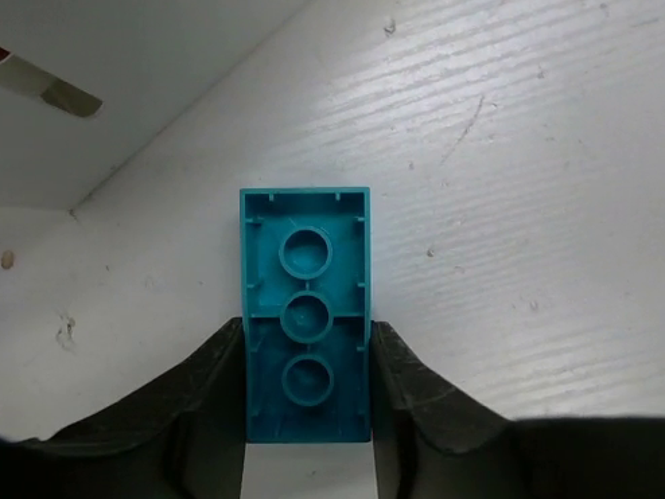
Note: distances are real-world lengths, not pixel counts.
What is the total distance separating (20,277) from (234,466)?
0.090m

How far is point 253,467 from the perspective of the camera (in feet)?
0.506

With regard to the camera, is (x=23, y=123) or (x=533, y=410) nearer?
(x=23, y=123)

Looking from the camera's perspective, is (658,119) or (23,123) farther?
(658,119)

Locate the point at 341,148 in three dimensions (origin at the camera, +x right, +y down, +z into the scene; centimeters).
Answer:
(0.2, -2.8, 15.1)

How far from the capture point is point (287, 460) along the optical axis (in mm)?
154

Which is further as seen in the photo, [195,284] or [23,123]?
[195,284]

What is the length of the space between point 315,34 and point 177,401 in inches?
4.26

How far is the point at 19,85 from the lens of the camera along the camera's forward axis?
0.091 meters

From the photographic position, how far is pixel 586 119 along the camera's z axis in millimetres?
148

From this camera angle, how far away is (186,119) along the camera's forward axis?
0.496 ft

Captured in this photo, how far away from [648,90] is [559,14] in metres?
0.033

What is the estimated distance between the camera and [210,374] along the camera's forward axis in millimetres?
100

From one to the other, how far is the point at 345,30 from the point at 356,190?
0.159ft

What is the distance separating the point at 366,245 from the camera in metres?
0.136

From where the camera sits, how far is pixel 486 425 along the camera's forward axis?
73 mm

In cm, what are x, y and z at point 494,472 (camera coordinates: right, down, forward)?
(1.3, 1.8, 4.2)

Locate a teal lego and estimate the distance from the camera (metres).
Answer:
(306, 310), 0.138 metres
